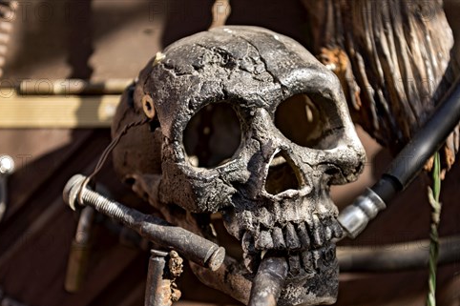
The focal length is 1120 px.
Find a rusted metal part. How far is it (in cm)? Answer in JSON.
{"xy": [146, 224], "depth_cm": 74.0}
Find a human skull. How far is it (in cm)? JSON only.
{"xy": [245, 149], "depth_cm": 73.2}
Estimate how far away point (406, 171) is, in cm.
74.1
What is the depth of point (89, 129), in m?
0.908
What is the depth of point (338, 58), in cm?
81.8
